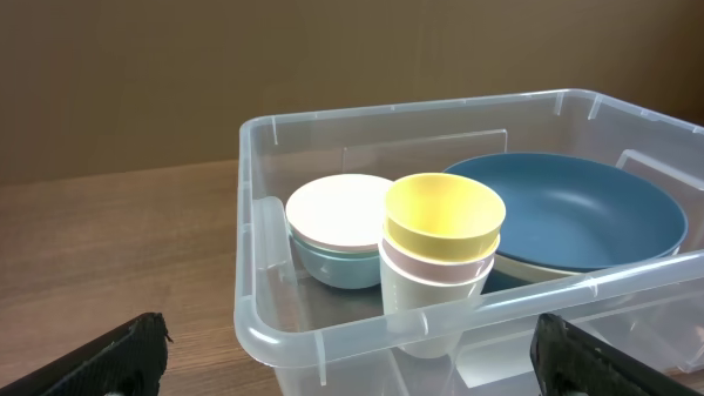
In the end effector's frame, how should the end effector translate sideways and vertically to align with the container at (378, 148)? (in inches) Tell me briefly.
Shift 1.1 in right and 2.3 in down.

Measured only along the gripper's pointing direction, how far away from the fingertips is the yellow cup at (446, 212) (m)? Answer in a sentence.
Depth-wise, along the approach, the yellow cup at (446, 212) lies in front of the fingers by 0.155 m.

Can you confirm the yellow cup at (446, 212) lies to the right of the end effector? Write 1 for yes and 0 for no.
1

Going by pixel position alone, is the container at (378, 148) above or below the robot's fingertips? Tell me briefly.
In the camera image, the container at (378, 148) is above the robot's fingertips.

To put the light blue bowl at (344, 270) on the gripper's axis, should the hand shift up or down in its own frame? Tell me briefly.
You'd move down.

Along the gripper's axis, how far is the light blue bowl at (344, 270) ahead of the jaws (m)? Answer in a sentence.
Along the gripper's pointing direction, the light blue bowl at (344, 270) lies ahead of the fingertips by 0.188 m.

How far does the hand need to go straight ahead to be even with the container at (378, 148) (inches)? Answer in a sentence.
Projected onto the approach axis, the distance from the fingertips to the container at (378, 148) comes to 12.3 in.

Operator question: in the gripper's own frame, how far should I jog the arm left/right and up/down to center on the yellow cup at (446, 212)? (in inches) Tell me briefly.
The gripper should go 2.5 in right and 2.0 in down.

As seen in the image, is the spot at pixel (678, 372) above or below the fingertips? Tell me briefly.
The spot at pixel (678, 372) appears below the fingertips in the image.

